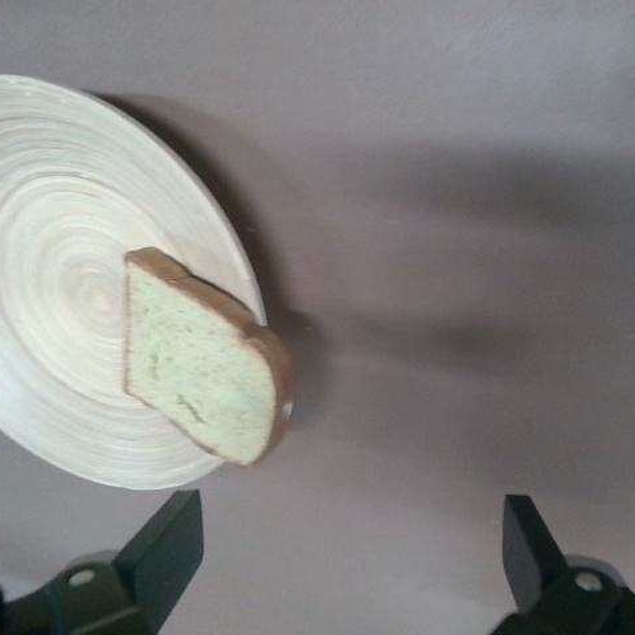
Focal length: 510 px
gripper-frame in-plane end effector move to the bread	left: 10.7 centimetres and up: 1.6 centimetres
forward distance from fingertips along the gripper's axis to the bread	16.6 centimetres
